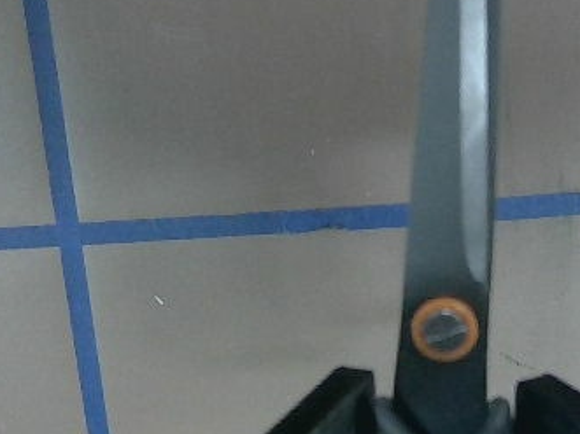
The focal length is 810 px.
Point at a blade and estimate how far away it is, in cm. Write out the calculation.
Location: (438, 394)
Opposite edges: (420, 114), (493, 117)
Span in the image = sqrt((493 - 420)^2 + (117 - 114)^2) = 73 px
Actual span: about 1.3 cm
Distance from the camera = focal length * actual span / span in the image = 810 * 1.3 / 73 = 14.4 cm
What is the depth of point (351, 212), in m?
0.331
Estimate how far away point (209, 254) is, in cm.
33.5
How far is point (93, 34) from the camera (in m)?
0.325
